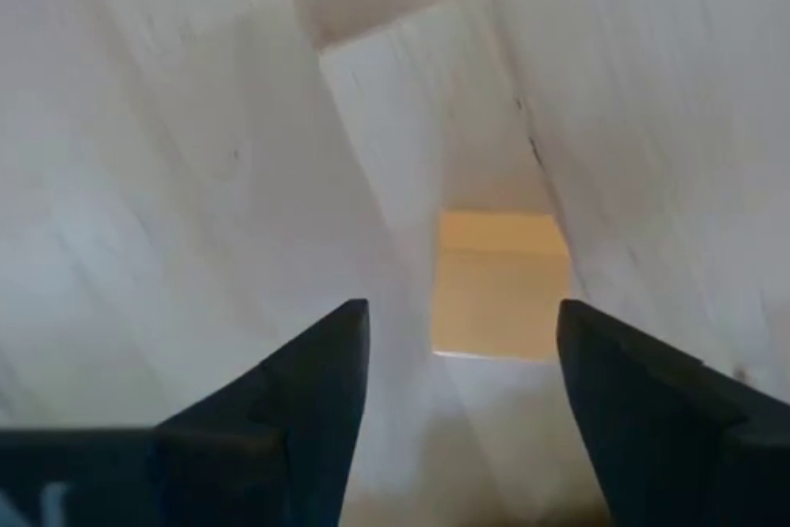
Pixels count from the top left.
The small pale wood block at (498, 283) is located 2.5 cm from the end effector's fingertips.
